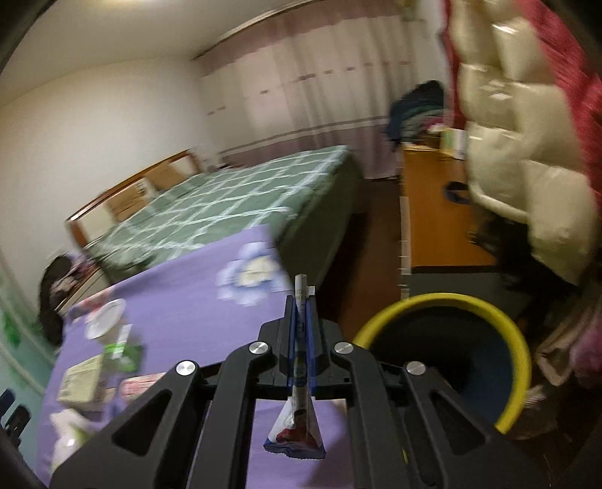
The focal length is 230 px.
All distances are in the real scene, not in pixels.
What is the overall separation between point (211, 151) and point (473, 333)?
11.984ft

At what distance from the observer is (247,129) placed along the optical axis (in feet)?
9.66

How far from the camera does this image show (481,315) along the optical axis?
9.17 inches

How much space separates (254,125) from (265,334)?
10.904 feet

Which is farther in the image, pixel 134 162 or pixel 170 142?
pixel 170 142

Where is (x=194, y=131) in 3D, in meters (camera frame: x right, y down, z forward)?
(-1.502, -1.649, 2.813)

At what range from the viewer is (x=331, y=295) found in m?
1.35

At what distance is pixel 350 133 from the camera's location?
8.110ft

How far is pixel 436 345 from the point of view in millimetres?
287

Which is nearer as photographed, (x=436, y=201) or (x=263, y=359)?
(x=263, y=359)

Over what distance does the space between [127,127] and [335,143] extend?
258.1cm

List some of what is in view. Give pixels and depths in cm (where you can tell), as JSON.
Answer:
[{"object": "flat wrapper", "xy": [297, 433], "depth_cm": 8.7}, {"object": "yellow-rimmed bin", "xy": [516, 339]}]

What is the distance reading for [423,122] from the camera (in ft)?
5.02

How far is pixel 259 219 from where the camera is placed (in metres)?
0.98

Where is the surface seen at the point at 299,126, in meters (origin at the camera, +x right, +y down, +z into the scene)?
(0.010, -1.535, 2.702)

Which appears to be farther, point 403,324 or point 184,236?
point 184,236

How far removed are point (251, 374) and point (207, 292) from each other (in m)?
0.32

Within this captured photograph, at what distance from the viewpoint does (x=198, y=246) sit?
93.0 cm
